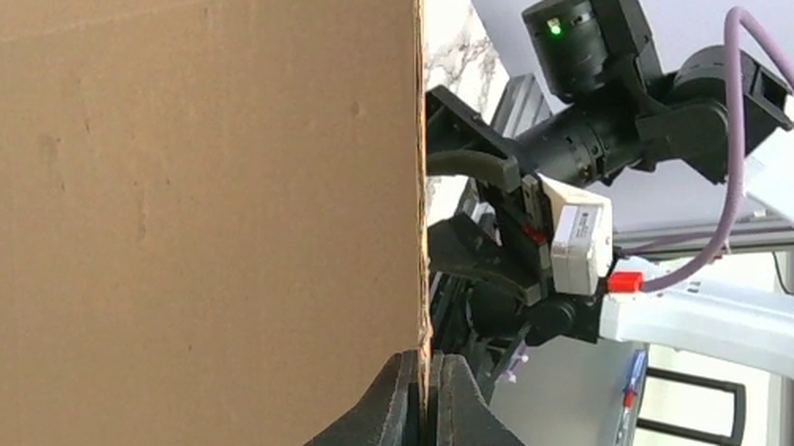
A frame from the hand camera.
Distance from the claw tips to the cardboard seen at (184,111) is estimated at 10.4 cm.
